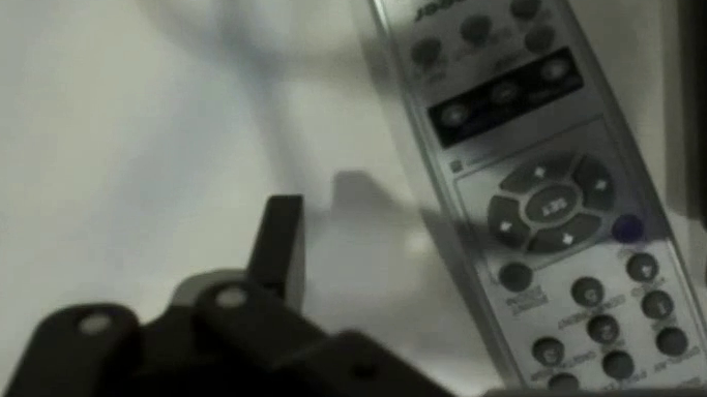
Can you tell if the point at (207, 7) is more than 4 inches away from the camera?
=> yes
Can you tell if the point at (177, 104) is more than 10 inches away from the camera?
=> no
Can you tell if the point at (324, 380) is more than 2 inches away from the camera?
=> yes
